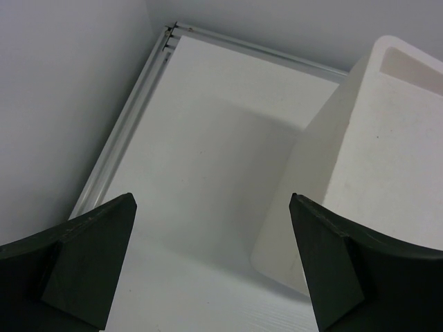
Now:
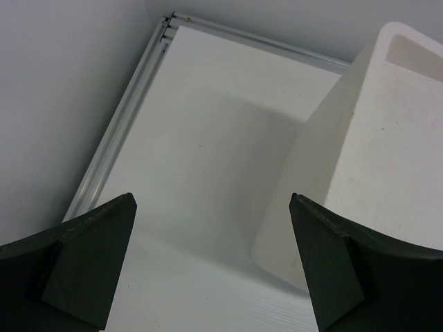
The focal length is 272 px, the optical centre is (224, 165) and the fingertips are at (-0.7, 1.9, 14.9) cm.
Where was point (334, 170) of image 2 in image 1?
[331, 176]
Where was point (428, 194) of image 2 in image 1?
[422, 200]
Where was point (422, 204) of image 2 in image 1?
[416, 210]
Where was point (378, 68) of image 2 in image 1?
[373, 79]
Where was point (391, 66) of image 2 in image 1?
[385, 77]
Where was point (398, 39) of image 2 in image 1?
[391, 52]
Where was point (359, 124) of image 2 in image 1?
[355, 133]
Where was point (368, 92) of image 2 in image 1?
[363, 102]
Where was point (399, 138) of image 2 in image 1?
[393, 146]
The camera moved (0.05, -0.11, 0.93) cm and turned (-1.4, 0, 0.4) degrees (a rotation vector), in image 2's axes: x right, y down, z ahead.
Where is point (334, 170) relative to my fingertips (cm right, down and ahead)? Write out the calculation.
Match in image 1: (331, 176)
Lens distortion: small
Corrected for the turn = (331, 176) rotated by (1.4, 0, -0.4) degrees = (331, 169)
Disparity in x = 331 − 334 = -3 px, too small to triangulate
Estimated depth ≈ 23.3 cm
Right of the camera = (x − centre x) × depth ÷ focal length = (334 − 224) × 23.3 ÷ 272 = 9.4 cm
Down from the camera = (y − centre y) × depth ÷ focal length = (170 − 165) × 23.3 ÷ 272 = 0.4 cm
From the fingertips = (right, down, depth) − fingertips = (9.4, 0.4, 23.3) − (-0.7, 1.9, 14.9) = (10.1, -1.5, 8.4) cm
Is that point where the fingertips would close? no
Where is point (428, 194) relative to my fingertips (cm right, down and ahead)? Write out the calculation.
Match in image 1: (422, 200)
Lens distortion: small
Corrected for the turn = (422, 200) rotated by (1.4, 0, -0.4) degrees = (422, 192)
Disparity in x = 422 − 428 = -6 px, too small to triangulate
Estimated depth ≈ 25.7 cm
Right of the camera ≈ 19.6 cm
Down from the camera ≈ 2.7 cm
From the fingertips = (right, down, depth) − fingertips = (19.6, 2.7, 25.7) − (-0.7, 1.9, 14.9) = (20.3, 0.8, 10.8) cm
Is that point where the fingertips would close? no
